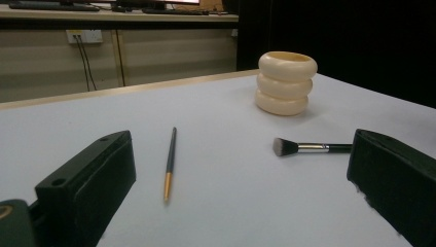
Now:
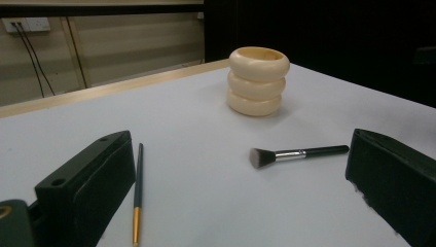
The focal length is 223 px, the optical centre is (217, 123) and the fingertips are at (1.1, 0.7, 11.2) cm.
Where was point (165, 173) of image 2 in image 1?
[194, 152]
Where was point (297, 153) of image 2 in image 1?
[320, 147]
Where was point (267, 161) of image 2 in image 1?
[290, 150]
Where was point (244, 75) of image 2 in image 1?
[272, 75]
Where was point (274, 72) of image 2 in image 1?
[301, 73]
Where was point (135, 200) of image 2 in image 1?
[168, 166]
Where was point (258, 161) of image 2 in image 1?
[281, 148]
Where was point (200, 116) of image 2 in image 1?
[228, 112]
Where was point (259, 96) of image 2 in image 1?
[286, 95]
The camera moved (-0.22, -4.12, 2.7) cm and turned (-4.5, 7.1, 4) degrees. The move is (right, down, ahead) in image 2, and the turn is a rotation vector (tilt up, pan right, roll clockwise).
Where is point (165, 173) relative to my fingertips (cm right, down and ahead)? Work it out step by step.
Same point in image 1: (194, 152)
Lens distortion: small
Corrected for the turn = (194, 152) rotated by (4.5, -7.1, -4) degrees = (167, 137)
Disparity in y = 137 - 173 = -36 px
Pixels from centre = 137 - 123 = 14 px
Depth = (focal length * move down - pixels from centre * move ahead) / disparity = (223 * (-4.12) - 14 * 2.7) / (-36) = (-918.76 - 37.8) / (-36) = -956.56 / (-36) = 26.6 cm
Right of the camera = (x - centre x) * depth / focal length = (165 - 217) * 26.6 / 223 = -6.2 cm
Down from the camera = (y - centre y) * depth / focal length = (173 - 123) * 26.6 / 223 = 6.0 cm
From the fingertips = (right, down, depth) - fingertips = (-6.2, 6.0, 26.6) - (1.1, 0.7, 11.2) = (-7.3, 5.3, 15.4) cm
Between the fingers? no
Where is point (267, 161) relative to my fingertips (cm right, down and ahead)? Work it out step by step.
Same point in image 1: (290, 150)
Lens distortion: small
Corrected for the turn = (290, 150) rotated by (4.5, -7.1, -4) degrees = (261, 128)
Disparity in y = 128 - 161 = -33 px
Pixels from centre = 128 - 123 = 5 px
Depth = (focal length * move down - pixels from centre * move ahead) / disparity = (223 * (-4.12) - 5 * 2.7) / (-33) = (-918.76 - 13.5) / (-33) = -932.26 / (-33) = 28.3 cm
Right of the camera = (x - centre x) * depth / focal length = (267 - 217) * 28.3 / 223 = 6.3 cm
Down from the camera = (y - centre y) * depth / focal length = (161 - 123) * 28.3 / 223 = 4.8 cm
From the fingertips = (right, down, depth) - fingertips = (6.3, 4.8, 28.3) - (1.1, 0.7, 11.2) = (5.2, 4.1, 17.1) cm
Between the fingers? no
